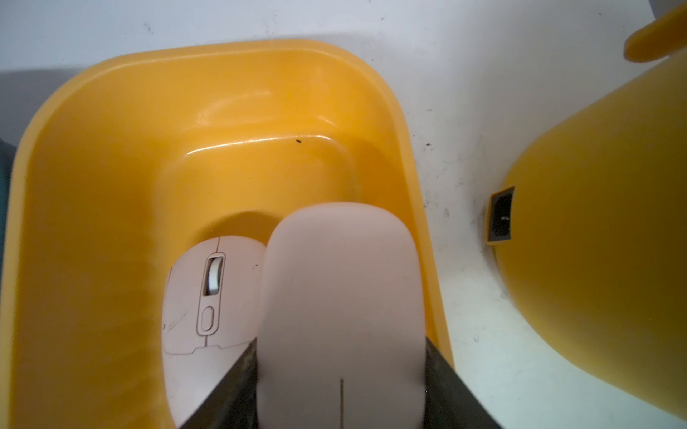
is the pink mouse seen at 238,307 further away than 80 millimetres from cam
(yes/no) Yes
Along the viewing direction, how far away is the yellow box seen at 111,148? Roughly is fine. ~123 millimetres
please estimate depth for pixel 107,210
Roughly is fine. ~124 millimetres
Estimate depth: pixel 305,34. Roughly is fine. ~191 millimetres
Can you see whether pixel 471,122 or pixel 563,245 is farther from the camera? Pixel 471,122
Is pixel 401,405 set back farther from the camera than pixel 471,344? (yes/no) No
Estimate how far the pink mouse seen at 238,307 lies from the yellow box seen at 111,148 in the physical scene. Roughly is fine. ~101 millimetres
